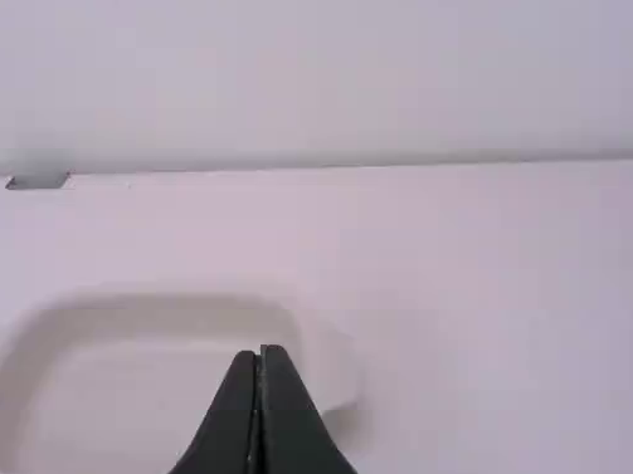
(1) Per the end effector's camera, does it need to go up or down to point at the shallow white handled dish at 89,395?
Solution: down
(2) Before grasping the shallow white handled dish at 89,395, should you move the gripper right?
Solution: no
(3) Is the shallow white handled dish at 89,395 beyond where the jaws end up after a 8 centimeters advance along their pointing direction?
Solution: yes
